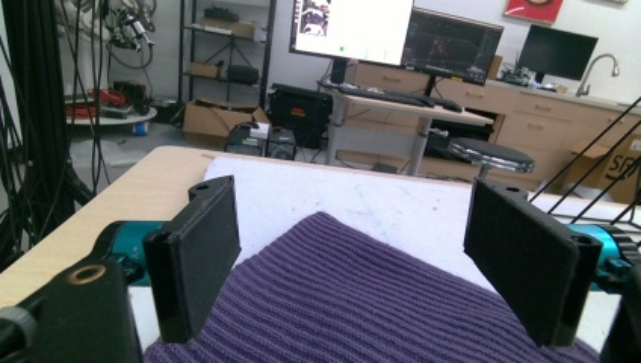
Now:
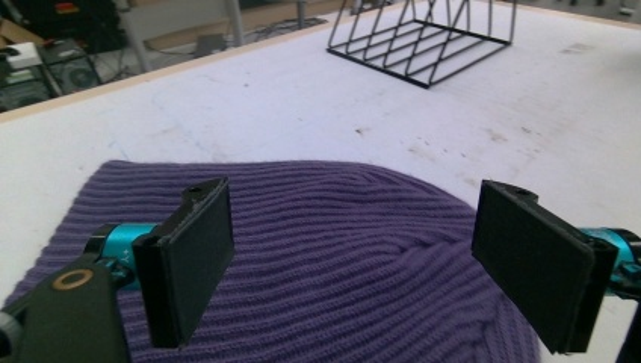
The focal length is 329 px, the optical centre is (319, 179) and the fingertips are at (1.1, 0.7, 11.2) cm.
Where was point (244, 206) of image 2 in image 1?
[424, 298]
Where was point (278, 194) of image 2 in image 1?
[461, 305]
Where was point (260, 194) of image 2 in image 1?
[442, 297]
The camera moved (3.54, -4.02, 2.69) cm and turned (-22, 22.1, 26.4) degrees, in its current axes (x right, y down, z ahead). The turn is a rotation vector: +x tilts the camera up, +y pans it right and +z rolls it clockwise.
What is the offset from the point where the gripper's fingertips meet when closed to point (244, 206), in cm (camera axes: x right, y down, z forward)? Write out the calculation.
In image 1: (424, 298)
Lens distortion: small
Corrected for the turn = (424, 298) rotated by (22, -22.1, -26.4) degrees = (305, 142)
Disparity in y = 142 - 206 = -64 px
Pixels from centre = 142 - 179 = -37 px
Depth = (focal length * move down - pixels from centre * move ahead) / disparity = (329 * (-4.02) - (-37) * 2.69) / (-64) = (-1322.58 - (-99.53)) / (-64) = -1223.05 / (-64) = 19.1 cm
Right of the camera = (x - centre x) * depth / focal length = (244 - 319) * 19.1 / 329 = -4.4 cm
Down from the camera = (y - centre y) * depth / focal length = (206 - 179) * 19.1 / 329 = 1.6 cm
Offset = (right, down, depth) - fingertips = (-4.4, 1.6, 19.1) - (1.1, 0.7, 11.2) = (-5.5, 0.9, 7.9) cm
Between the fingers? no
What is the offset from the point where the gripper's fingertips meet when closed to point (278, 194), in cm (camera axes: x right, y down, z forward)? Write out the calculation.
In image 1: (461, 305)
Lens distortion: small
Corrected for the turn = (461, 305) rotated by (22, -22.1, -26.4) degrees = (334, 132)
Disparity in y = 132 - 194 = -62 px
Pixels from centre = 132 - 179 = -47 px
Depth = (focal length * move down - pixels from centre * move ahead) / disparity = (329 * (-4.02) - (-47) * 2.69) / (-62) = (-1322.58 - (-126.43)) / (-62) = -1196.15 / (-62) = 19.3 cm
Right of the camera = (x - centre x) * depth / focal length = (278 - 319) * 19.3 / 329 = -2.4 cm
Down from the camera = (y - centre y) * depth / focal length = (194 - 179) * 19.3 / 329 = 0.9 cm
Offset = (right, down, depth) - fingertips = (-2.4, 0.9, 19.3) - (1.1, 0.7, 11.2) = (-3.5, 0.2, 8.1) cm
Between the fingers? no
